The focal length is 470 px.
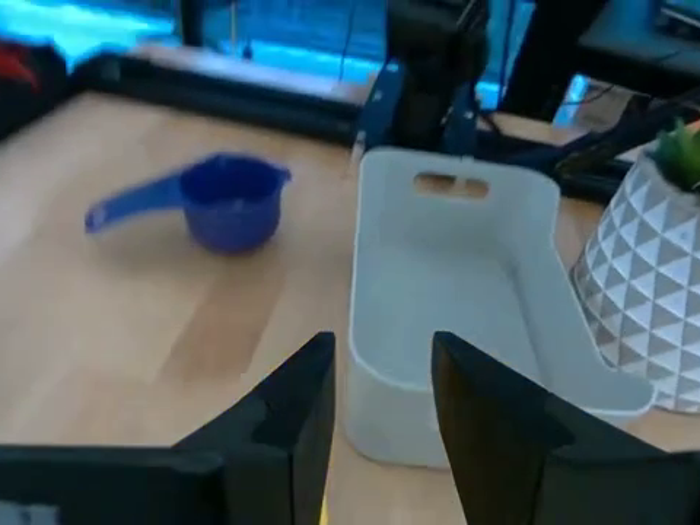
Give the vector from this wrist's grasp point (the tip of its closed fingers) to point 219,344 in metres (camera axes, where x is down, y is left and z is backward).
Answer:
(0.031, 0.088, -0.181)

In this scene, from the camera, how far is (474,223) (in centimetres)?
36.7

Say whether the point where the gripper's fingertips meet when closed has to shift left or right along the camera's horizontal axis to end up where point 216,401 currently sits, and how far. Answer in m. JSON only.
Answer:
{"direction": "left", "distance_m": 0.082}

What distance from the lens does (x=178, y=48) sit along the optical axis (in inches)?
24.18

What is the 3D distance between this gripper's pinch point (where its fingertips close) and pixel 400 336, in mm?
209

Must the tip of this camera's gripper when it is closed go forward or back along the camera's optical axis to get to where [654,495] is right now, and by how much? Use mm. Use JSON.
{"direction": "back", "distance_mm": 68}

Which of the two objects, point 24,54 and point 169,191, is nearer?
point 169,191

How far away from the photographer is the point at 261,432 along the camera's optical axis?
6.1 cm

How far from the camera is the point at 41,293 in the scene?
298mm

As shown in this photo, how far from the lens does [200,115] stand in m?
0.507

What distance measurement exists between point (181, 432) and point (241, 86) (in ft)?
1.341

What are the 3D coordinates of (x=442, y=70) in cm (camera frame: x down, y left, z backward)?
(-17.3, -8.3, -43.0)

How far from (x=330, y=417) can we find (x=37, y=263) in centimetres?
31.1

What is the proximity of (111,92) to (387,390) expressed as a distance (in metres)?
0.482

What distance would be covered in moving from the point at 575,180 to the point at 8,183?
1.664 ft

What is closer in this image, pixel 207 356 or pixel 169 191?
pixel 207 356

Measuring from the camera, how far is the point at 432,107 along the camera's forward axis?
453mm

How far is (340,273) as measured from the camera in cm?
35.5

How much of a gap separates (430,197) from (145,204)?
8.06 inches

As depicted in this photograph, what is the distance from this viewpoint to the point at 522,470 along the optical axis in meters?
0.064

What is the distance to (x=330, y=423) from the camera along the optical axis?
0.092 m

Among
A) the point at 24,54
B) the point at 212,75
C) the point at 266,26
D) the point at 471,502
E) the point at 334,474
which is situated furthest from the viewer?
the point at 266,26

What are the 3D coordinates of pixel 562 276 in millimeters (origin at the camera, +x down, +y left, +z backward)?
(9, -132, -296)

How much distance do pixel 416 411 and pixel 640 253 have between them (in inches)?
6.48

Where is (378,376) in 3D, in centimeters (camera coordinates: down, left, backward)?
(4.7, -1.1, -19.2)

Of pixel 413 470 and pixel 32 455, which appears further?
pixel 413 470

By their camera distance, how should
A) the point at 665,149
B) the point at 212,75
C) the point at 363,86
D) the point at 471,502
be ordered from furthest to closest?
1. the point at 363,86
2. the point at 212,75
3. the point at 665,149
4. the point at 471,502
